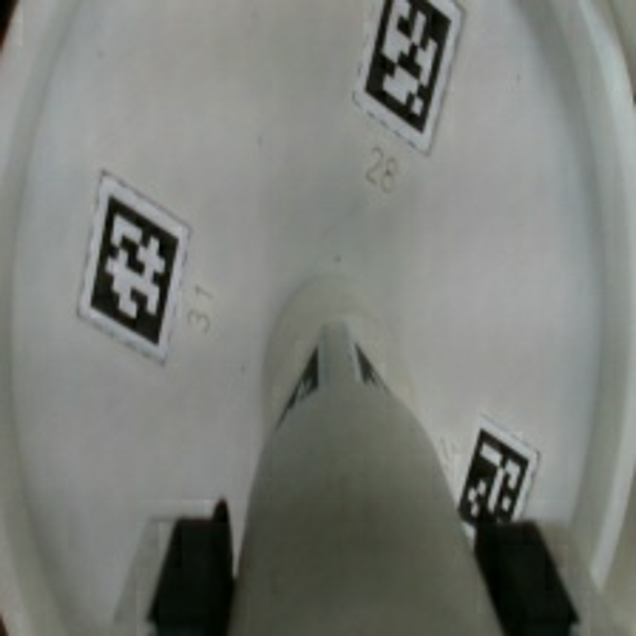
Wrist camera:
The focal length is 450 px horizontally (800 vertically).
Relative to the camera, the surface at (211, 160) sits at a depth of 128 mm.
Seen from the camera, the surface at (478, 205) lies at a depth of 140 mm.
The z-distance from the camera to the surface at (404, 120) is 133 mm.
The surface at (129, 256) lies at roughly 129 mm from the camera.
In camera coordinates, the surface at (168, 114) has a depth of 125 mm.
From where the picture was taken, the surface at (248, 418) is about 141 mm away.
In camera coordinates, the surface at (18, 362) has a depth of 128 mm.
